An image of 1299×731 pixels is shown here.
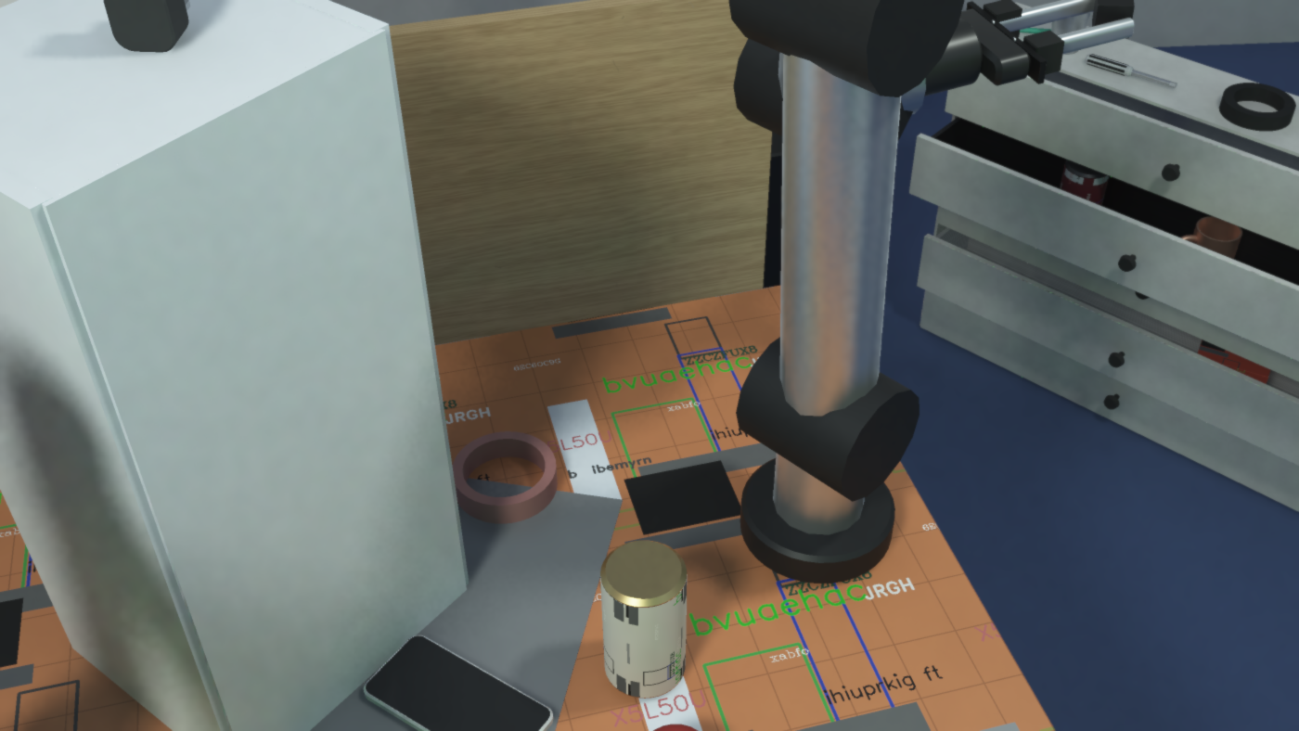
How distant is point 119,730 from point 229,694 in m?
0.17

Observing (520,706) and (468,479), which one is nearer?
(520,706)

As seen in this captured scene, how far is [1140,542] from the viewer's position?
7.611 ft

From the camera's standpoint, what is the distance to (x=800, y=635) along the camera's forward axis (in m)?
1.14

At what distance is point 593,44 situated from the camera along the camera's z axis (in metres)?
1.41

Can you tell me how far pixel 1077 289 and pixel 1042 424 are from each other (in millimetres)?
272

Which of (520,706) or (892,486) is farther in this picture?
(892,486)

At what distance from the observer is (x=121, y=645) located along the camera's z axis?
103.7 cm

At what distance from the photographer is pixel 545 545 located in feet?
4.01

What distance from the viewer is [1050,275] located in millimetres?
2623

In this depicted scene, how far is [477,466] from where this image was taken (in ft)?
4.25

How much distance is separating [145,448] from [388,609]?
0.33 m

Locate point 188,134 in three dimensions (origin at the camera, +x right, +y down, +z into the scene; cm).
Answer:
(-25.2, -12.7, 75.1)

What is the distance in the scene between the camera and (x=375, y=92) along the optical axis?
0.85m

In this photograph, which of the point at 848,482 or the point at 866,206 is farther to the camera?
the point at 848,482

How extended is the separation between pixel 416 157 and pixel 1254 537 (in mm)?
1632

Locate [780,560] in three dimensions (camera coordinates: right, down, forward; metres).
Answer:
(0.113, 0.168, 1.178)
